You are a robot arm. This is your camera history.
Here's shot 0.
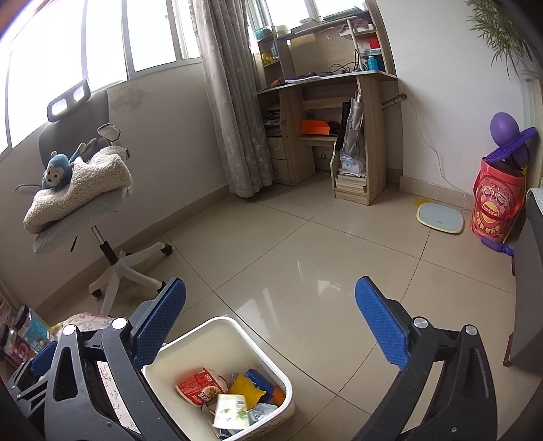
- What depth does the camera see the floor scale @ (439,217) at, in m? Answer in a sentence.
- The floor scale @ (439,217) lies at roughly 0.812 m from the camera.
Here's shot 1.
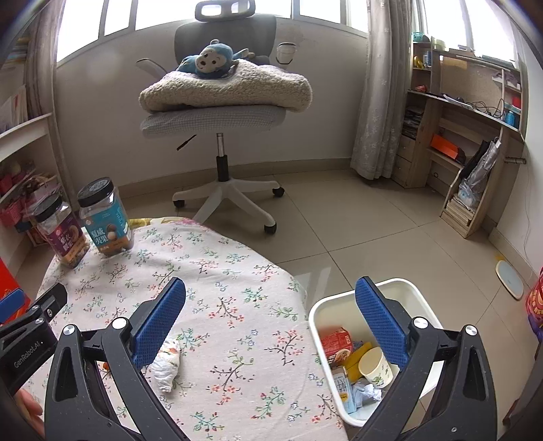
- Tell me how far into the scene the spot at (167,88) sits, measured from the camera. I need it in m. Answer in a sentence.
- The camera sees the spot at (167,88) at a depth of 0.475 m.
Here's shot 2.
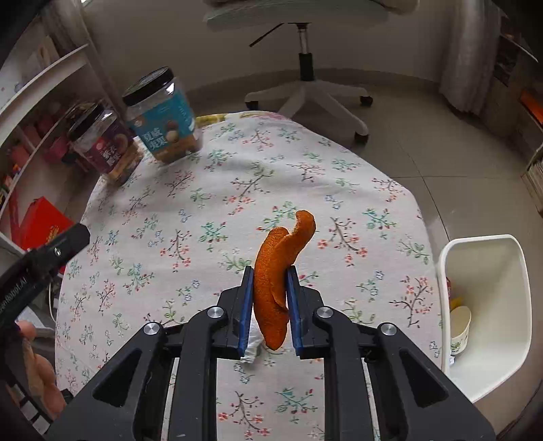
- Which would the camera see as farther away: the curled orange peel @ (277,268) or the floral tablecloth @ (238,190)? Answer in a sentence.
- Comparing how far the curled orange peel @ (277,268) and the floral tablecloth @ (238,190) are from the camera, the farther is the floral tablecloth.
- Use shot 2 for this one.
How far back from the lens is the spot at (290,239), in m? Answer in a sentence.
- From the lens, the spot at (290,239) is about 0.109 m away.
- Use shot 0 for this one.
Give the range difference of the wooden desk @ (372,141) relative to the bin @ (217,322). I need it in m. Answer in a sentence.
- Along the optical axis, the wooden desk @ (372,141) lies beyond the bin @ (217,322) by 0.572 m.
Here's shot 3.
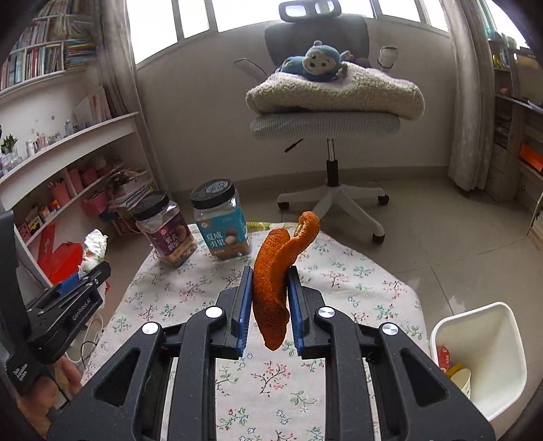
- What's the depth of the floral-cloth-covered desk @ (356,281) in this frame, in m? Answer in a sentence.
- The z-distance from the camera to the floral-cloth-covered desk @ (356,281) is 0.354 m.
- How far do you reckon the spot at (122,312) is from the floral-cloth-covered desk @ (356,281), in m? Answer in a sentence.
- The 3D distance between the spot at (122,312) and the floral-cloth-covered desk @ (356,281) comes to 0.509 m.
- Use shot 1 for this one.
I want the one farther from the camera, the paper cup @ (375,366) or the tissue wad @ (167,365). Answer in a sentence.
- For the paper cup @ (375,366) versus the tissue wad @ (167,365), the deeper object is the paper cup.
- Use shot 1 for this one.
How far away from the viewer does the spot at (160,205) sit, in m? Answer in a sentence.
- The camera sees the spot at (160,205) at a depth of 1.056 m.
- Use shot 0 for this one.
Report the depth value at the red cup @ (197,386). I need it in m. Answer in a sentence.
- The depth of the red cup @ (197,386) is 0.318 m.
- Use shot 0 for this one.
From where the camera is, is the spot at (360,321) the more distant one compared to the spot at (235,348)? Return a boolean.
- True
